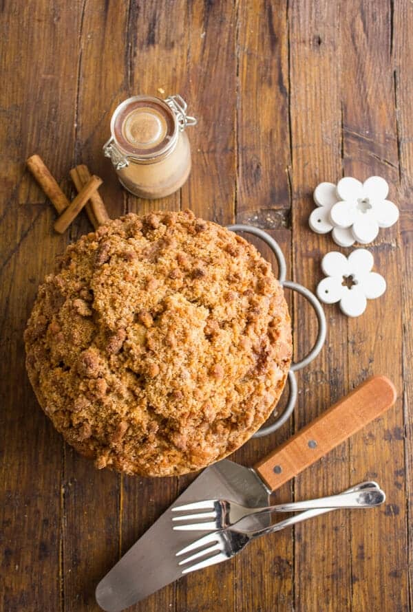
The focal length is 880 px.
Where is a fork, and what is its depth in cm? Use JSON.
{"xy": [240, 538], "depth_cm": 65.1}
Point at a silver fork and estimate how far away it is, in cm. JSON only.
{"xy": [239, 511], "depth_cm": 65.2}
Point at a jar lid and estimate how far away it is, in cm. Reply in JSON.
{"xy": [144, 127], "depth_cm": 63.0}
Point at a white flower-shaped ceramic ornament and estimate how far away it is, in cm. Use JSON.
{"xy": [350, 281], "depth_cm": 69.4}
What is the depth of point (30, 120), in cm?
70.3
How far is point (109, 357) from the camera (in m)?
0.558
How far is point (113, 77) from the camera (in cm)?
70.8
